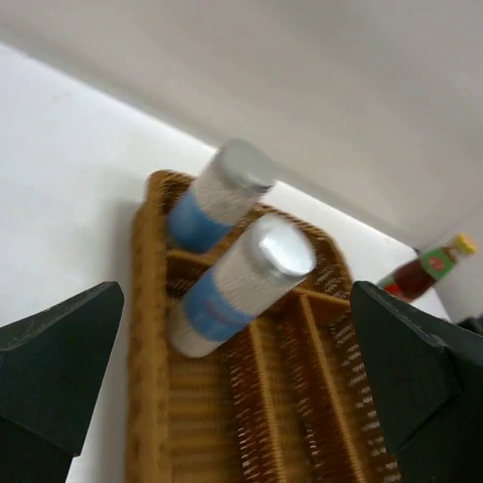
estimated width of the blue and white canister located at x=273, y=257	5.4 centimeters.
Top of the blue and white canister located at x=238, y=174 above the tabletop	15.7 centimeters.
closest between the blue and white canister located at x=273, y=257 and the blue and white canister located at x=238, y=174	The blue and white canister located at x=273, y=257.
